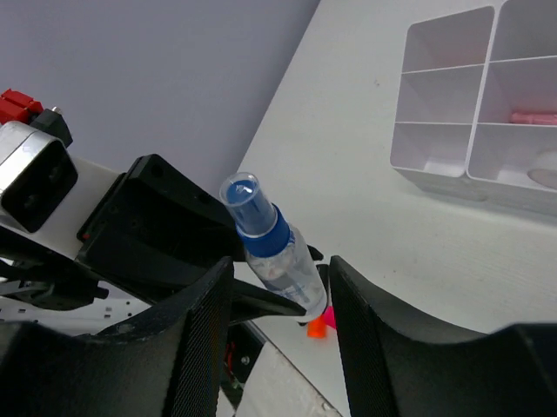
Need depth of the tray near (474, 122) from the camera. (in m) Maybe 0.322 metres.
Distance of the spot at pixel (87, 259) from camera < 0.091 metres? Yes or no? No.
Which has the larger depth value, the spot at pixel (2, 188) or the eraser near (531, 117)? The eraser near (531, 117) is the farther one.
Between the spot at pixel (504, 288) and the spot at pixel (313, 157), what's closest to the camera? The spot at pixel (504, 288) is nearer.
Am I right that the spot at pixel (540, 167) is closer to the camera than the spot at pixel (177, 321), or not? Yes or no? No.
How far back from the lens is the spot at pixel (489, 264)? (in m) About 0.358 metres from the camera.
